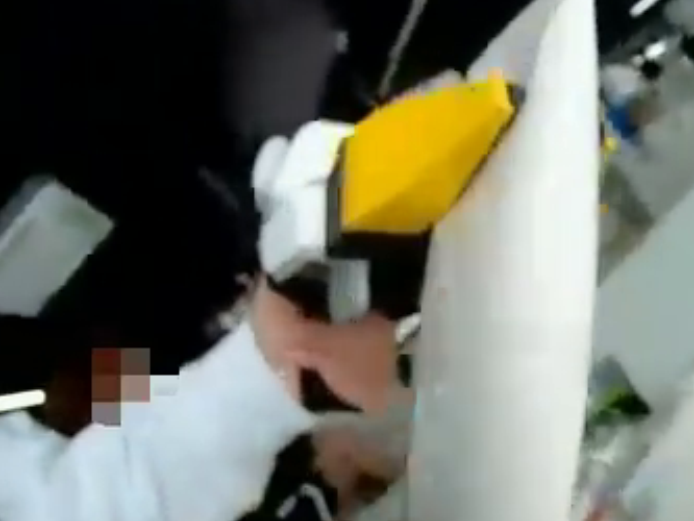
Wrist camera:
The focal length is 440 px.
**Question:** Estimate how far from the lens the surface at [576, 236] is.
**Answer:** around 7.0 cm

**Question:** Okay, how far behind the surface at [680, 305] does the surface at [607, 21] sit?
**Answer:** around 277.0 cm

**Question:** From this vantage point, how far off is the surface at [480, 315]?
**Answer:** around 7.7 cm

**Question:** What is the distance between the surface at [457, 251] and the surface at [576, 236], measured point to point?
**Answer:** around 2.4 cm

